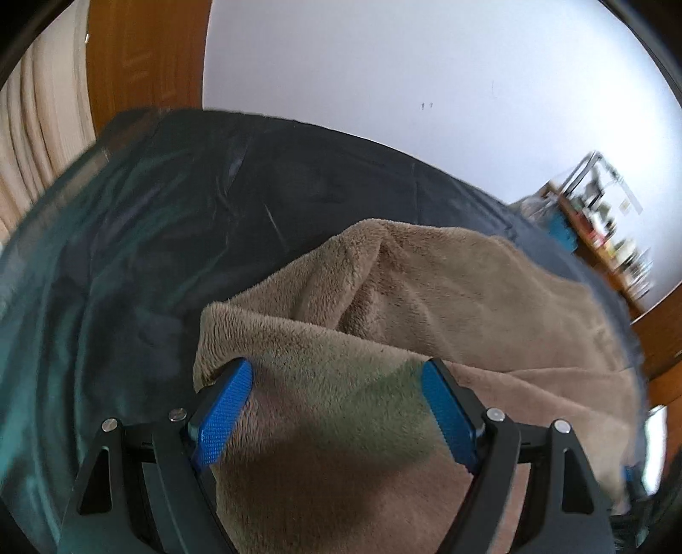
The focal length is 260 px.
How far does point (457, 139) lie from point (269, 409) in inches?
59.06

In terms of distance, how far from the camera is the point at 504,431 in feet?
0.189

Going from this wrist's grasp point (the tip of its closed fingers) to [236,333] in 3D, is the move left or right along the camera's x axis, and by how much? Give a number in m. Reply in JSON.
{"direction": "left", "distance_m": 0.044}

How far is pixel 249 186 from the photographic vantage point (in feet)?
0.754

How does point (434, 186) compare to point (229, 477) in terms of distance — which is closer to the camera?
point (229, 477)

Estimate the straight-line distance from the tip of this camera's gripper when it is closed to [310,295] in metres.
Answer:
0.035

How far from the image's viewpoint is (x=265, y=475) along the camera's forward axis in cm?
8.7

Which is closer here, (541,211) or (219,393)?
(219,393)

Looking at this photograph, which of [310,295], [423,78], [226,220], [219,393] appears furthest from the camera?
[423,78]

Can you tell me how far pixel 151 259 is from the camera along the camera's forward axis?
0.165 metres

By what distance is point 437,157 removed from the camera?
4.079 feet

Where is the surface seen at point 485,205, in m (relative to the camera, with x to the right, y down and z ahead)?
(0.220, -0.122, 0.330)

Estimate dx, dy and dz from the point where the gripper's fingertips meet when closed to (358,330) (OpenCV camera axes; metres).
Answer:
(0.012, -0.010, 0.018)

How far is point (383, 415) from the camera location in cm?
10.2

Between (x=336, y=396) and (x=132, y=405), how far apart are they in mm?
125

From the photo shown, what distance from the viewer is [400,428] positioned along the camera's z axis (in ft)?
0.330

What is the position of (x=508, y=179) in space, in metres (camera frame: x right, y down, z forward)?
(1.051, -0.661, 1.254)

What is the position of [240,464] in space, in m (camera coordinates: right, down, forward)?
(-0.041, 0.076, 0.087)

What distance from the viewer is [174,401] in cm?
11.9

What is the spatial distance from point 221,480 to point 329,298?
108mm

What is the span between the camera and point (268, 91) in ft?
3.412

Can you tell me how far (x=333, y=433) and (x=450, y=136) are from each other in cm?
147.8

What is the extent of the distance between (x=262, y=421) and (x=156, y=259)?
150 mm

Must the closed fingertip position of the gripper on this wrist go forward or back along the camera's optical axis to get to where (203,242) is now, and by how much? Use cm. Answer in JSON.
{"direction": "forward", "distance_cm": 5.5}

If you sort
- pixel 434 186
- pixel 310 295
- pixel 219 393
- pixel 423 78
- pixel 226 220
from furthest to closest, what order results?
pixel 423 78
pixel 434 186
pixel 226 220
pixel 310 295
pixel 219 393

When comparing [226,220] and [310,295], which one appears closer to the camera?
[310,295]

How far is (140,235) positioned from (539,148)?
1.756 m
